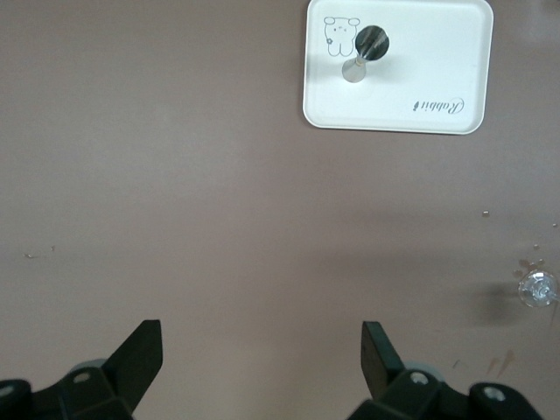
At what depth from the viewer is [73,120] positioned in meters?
0.583

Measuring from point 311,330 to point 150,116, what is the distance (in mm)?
475

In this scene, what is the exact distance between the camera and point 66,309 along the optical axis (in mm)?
617

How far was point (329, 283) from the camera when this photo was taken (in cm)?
61.3

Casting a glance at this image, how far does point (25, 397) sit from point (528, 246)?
2.377 feet

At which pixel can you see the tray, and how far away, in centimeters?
(437, 69), 57.3 centimeters

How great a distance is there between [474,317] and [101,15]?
84.4 centimetres

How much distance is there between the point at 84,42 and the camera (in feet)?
1.869

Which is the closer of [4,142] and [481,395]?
[481,395]

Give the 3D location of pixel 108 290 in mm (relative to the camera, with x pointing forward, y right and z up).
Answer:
(614, -317, -141)

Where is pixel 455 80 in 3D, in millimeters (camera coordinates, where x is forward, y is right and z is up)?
(575, 295, 229)

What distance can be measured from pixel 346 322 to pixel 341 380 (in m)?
0.113

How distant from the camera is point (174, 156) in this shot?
0.589 metres

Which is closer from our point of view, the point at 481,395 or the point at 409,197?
the point at 481,395

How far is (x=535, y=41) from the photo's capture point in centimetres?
57.0

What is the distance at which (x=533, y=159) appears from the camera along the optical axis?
0.590 meters

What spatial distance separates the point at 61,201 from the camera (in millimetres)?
597
